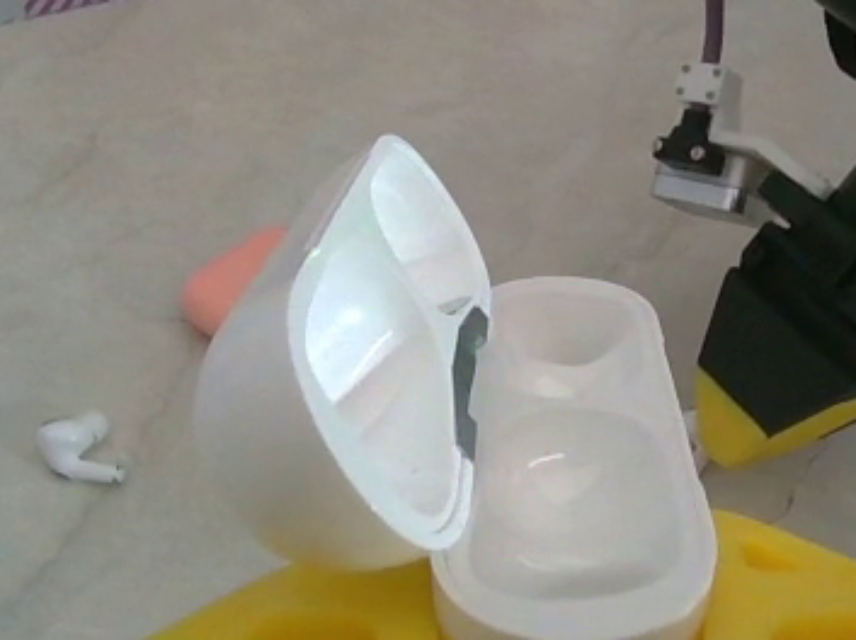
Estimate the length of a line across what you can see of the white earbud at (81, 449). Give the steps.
Real span ~ 2.2 cm
Endpoints: (81, 415), (81, 481)
Span in the image = 481 - 415 = 66 px
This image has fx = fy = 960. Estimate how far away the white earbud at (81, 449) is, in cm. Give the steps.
Distance = focal length * real span / span in the image = 960 * 2.2 / 66 = 32.0 cm
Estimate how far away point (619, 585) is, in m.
0.066
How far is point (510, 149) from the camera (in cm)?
51.4
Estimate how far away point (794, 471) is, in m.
0.380
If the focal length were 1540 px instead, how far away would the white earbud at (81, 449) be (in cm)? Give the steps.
Distance = focal length * real span / span in the image = 1540 * 2.2 / 66 = 51.3 cm
